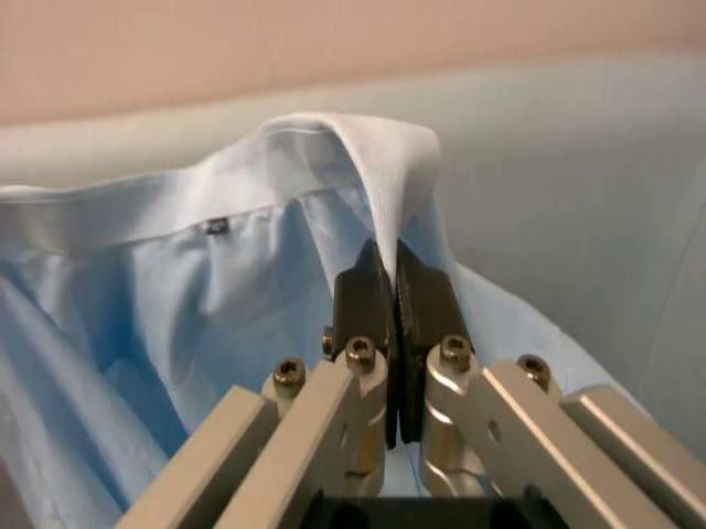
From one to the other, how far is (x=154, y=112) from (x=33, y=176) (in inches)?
10.72

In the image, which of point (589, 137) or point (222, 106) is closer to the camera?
point (589, 137)

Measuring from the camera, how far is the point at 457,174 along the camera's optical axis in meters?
0.480

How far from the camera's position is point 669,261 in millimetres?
439

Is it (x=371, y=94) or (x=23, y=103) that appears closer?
(x=371, y=94)

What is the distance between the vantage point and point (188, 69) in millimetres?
632

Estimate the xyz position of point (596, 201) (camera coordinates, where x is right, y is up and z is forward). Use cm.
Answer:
(31.3, 6.3, 45.0)

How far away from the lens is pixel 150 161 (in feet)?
2.041

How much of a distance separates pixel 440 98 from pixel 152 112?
0.544 metres

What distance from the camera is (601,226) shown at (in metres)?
0.462

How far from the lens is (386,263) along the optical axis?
12.2 centimetres

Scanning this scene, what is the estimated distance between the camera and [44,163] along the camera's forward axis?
2.288ft

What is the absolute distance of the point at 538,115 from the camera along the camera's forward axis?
1.481 feet

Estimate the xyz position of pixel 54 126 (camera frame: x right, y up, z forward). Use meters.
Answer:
(-0.635, 0.227, 0.759)

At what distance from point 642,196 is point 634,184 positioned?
0.052ft

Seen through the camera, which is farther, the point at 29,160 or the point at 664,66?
the point at 29,160

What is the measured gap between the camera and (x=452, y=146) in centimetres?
47.0

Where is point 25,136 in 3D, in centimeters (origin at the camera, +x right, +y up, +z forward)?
(-69.8, 21.1, 76.2)

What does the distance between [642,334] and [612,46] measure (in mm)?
294

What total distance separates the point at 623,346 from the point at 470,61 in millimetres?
384

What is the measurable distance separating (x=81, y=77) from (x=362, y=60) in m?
0.566
